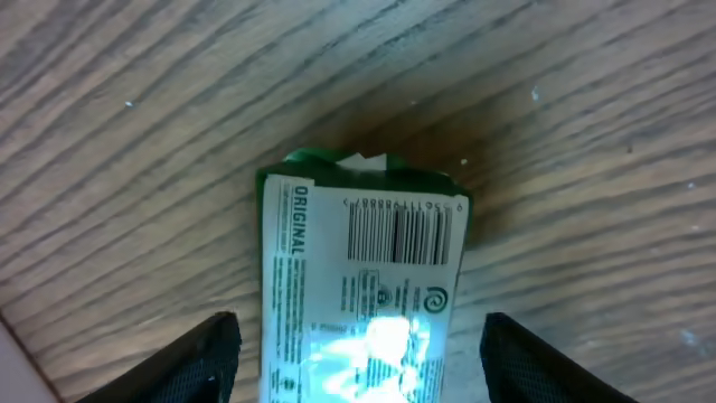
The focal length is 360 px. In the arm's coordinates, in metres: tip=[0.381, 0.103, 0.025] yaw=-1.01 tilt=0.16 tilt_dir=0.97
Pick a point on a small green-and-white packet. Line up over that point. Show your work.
Small green-and-white packet: pixel (358, 284)
Spot straight below the gripper: (354, 333)
Gap right in the picture ≈ 0.002 m
Gap up in the picture ≈ 0.016 m
Picture right, in the arm's axes = (cos(yaw), sin(yaw)) = (cos(-1.01), sin(-1.01)) = (0.532, -0.847)
Picture up, in the arm's axes = (-sin(yaw), cos(yaw)) = (0.847, 0.532)
Move = gap right * picture right + gap up * picture up = 0.002 * (0.532, -0.847) + 0.016 * (0.847, 0.532) = (0.015, 0.007) m
Target = tip + move = (0.381, 0.103) + (0.015, 0.007) = (0.396, 0.110) m
Distance to move = sqrt(0.015^2 + 0.007^2) = 0.017 m
Lined up before moving (within 0.02 m)? 0.017 < 0.02, so yes
